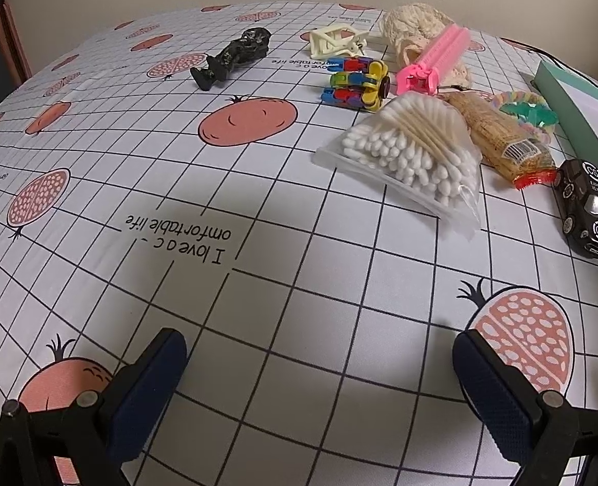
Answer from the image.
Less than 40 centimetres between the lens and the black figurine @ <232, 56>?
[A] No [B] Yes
B
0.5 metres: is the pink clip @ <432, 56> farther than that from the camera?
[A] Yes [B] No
B
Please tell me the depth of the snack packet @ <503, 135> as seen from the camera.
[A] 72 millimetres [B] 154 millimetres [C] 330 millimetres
B
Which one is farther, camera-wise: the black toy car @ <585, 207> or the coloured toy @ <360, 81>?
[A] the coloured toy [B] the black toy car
A
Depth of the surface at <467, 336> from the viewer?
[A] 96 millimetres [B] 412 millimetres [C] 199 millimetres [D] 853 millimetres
A
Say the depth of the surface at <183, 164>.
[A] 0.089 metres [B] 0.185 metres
B
